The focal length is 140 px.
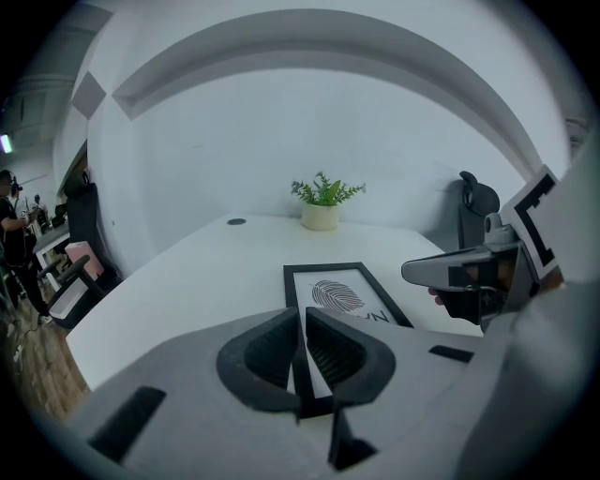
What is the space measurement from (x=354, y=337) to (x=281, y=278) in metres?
0.185

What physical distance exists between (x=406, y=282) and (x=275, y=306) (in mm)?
242

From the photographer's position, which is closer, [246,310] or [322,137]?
[246,310]

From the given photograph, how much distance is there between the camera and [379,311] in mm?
165

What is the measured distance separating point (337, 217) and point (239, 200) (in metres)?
0.391

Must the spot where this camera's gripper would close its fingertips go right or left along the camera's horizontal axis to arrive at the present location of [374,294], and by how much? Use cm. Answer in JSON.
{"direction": "right", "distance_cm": 10.5}

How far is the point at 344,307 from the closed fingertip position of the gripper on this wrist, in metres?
0.090

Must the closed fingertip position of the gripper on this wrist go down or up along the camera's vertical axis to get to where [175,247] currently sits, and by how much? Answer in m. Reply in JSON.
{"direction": "up", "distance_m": 0.029}

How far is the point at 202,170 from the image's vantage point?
493 millimetres

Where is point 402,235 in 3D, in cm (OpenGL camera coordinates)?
(37.5, 0.9, -45.3)

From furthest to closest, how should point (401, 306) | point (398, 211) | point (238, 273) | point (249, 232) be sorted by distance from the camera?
point (398, 211) → point (249, 232) → point (238, 273) → point (401, 306)

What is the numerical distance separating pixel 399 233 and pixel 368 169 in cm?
26.9

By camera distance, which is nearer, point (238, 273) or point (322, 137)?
point (238, 273)

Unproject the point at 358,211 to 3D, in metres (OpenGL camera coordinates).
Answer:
(0.227, 0.105, -0.524)

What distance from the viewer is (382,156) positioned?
1.423 feet

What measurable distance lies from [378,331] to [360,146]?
1.814 feet

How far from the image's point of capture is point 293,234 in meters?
0.402

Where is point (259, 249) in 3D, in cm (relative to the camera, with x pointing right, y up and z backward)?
(-9.4, -2.7, -31.6)

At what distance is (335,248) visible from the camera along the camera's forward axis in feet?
1.113

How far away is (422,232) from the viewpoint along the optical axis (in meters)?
0.533

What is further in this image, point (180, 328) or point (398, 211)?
point (398, 211)

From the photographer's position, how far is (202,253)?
28.0 centimetres

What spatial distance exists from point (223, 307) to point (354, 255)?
279 millimetres

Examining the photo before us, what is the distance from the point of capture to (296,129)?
42.3 centimetres

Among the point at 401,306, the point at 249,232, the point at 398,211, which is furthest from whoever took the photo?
the point at 398,211

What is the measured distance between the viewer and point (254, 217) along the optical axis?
519 mm

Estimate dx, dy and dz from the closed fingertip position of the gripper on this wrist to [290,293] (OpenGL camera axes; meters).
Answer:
(-0.022, -0.024, -0.077)
